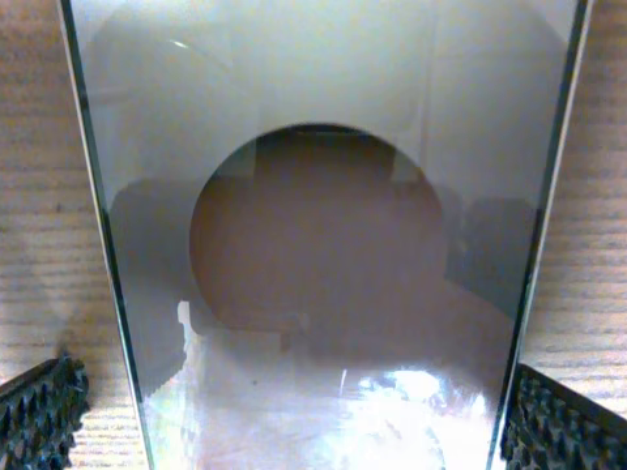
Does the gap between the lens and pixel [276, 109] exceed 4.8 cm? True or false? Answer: true
